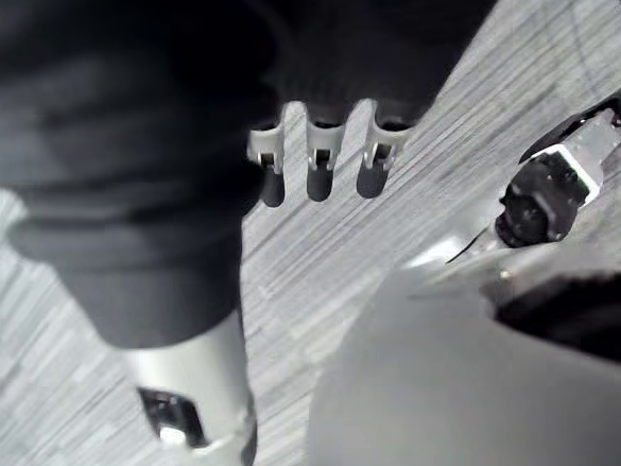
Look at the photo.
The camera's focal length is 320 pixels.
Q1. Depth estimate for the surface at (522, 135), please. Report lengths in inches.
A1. 20.3 in

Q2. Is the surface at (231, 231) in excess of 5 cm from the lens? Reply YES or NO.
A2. YES

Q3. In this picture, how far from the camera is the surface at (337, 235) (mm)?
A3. 635 mm

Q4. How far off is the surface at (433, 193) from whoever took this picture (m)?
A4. 0.565 m

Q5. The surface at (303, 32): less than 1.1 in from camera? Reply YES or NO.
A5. NO

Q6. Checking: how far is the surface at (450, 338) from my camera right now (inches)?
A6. 6.9 in

